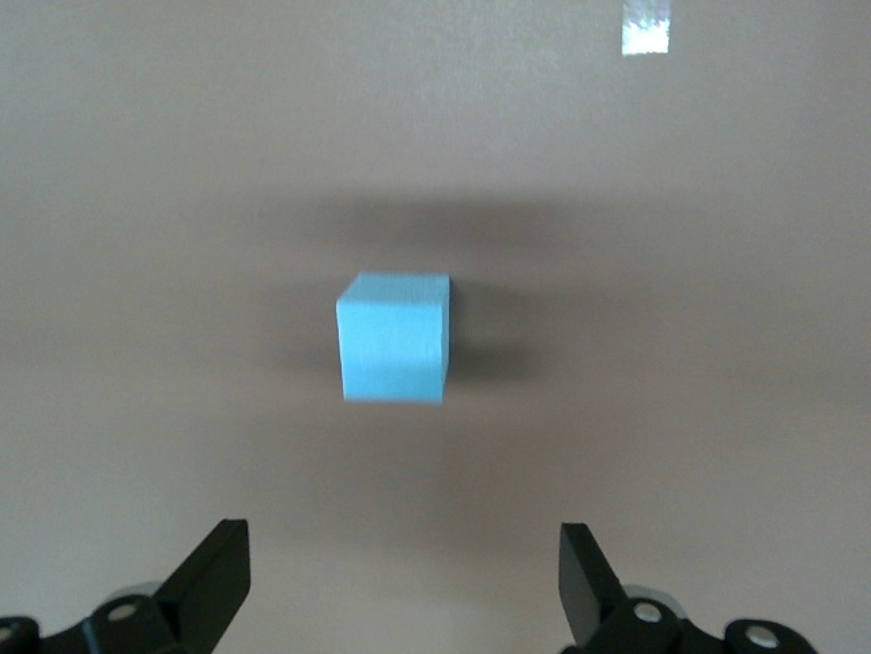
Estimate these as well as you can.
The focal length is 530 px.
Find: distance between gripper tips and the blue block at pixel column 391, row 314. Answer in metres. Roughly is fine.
0.14 m
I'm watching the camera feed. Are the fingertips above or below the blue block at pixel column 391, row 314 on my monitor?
below
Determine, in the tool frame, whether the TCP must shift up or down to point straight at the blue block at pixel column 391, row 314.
up
